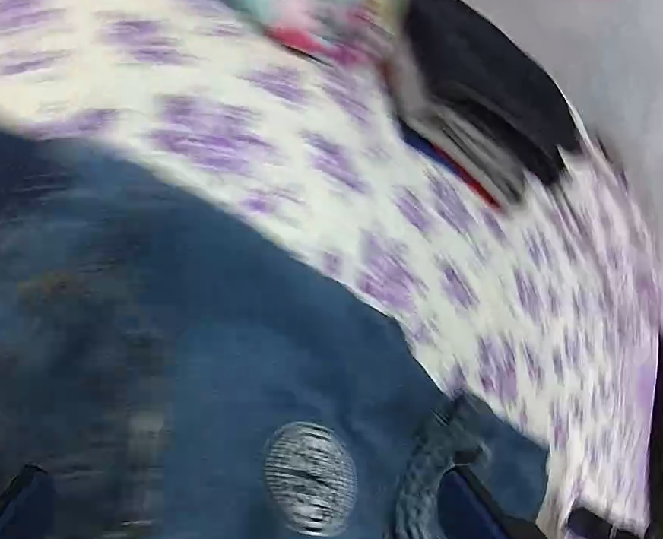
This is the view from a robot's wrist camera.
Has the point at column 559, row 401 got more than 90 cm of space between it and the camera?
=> No
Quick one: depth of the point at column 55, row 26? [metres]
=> Maybe 0.208 m.
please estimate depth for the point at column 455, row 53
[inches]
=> It's about 16.0 in away.
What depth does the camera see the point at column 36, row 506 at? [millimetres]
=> 78 mm, roughly.
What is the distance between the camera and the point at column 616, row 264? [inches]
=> 32.1 in.
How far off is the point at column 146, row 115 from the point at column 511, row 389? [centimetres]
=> About 37.6 cm apart.
